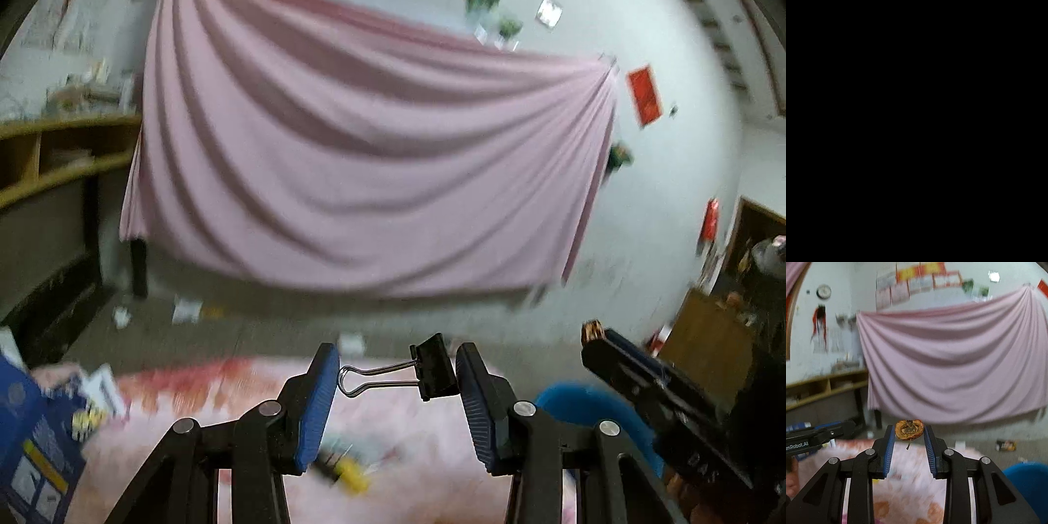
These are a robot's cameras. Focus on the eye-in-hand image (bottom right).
Between the brown dried apple core at (909, 430) and the dark wrapper at (1006, 445), the one closer to the camera is the brown dried apple core.
In this image, the depth of point (895, 355) is roughly 40.9 in.
Point (893, 349) has a depth from the camera of 41.0 in.
Relative to the camera, point (825, 451) sits at a depth of 10.4 in.
The distance of point (869, 304) from point (825, 451) is about 58.0 in.
Along the camera's viewing axis, point (869, 304) is 42.7 in out.
The distance from the camera to point (896, 422) is 51.2 in.
